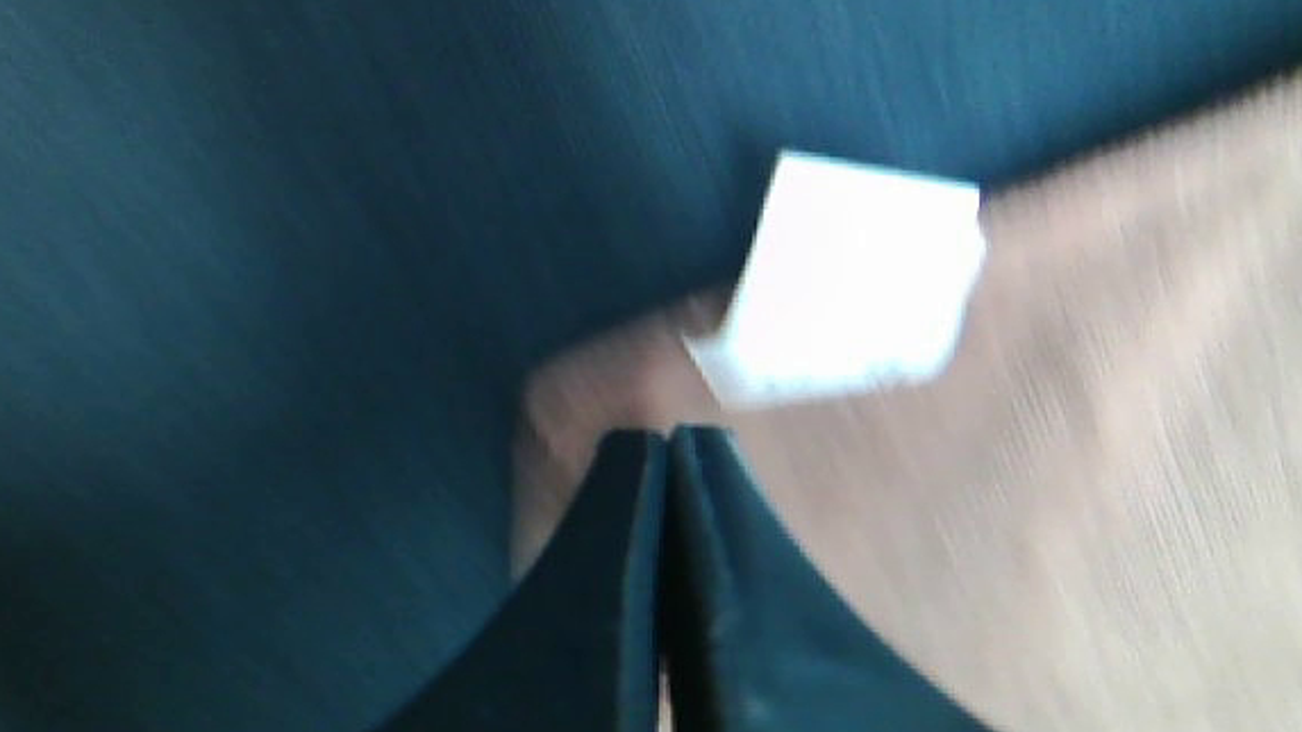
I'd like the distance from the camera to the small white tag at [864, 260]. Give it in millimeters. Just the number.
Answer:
172
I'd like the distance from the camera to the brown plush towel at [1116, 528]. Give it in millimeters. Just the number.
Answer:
178
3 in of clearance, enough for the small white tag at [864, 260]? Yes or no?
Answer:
yes
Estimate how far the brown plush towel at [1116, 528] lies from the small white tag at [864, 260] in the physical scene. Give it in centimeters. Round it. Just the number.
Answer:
6
